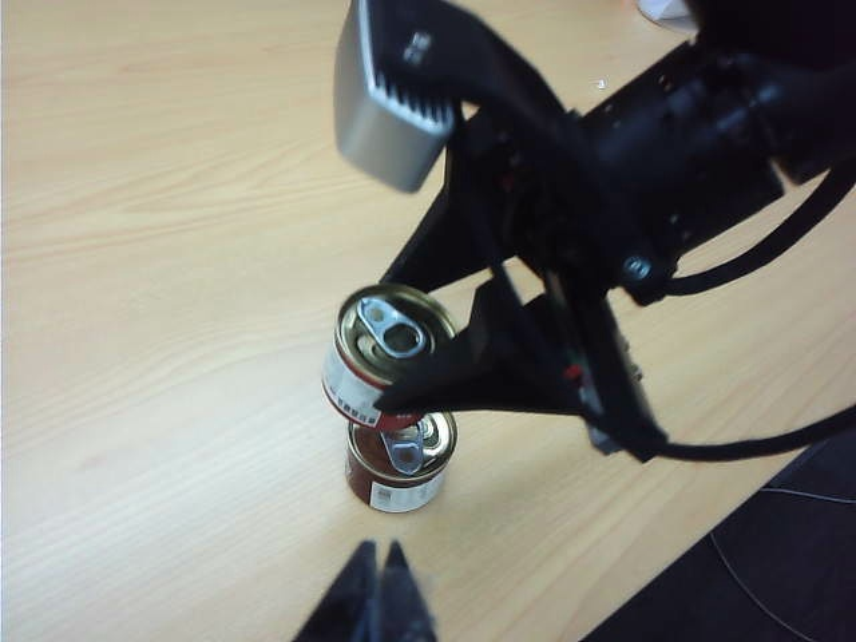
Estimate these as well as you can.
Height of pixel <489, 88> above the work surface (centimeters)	22.3
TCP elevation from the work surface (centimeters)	19.9
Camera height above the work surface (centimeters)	29.5
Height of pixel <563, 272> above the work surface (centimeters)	16.4
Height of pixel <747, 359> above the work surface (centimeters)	0.0
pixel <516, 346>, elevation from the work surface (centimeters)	15.8
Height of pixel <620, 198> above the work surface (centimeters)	19.2
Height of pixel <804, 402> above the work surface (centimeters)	0.0
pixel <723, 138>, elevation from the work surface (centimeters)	21.3
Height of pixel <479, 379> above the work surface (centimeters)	13.4
